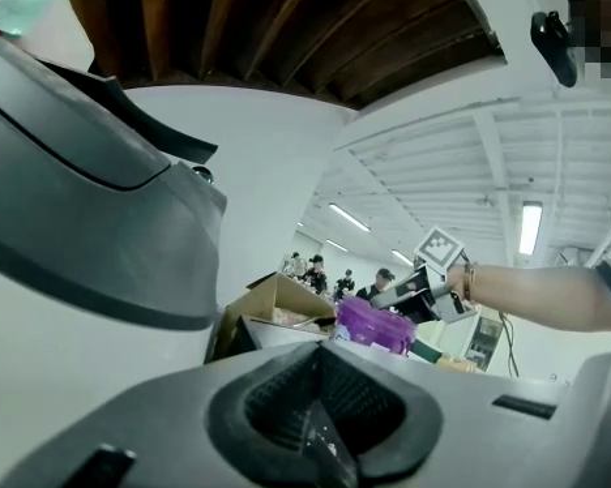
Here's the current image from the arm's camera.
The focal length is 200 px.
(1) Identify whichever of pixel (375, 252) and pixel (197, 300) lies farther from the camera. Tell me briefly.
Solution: pixel (375, 252)
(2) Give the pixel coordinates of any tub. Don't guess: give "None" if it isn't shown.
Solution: (374, 325)
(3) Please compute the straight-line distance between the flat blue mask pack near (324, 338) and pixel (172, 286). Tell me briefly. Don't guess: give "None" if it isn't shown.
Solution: None
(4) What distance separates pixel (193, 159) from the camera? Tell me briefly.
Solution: Depth: 261 mm.
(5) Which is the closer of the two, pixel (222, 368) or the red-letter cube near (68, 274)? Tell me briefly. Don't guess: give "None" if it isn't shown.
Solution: None
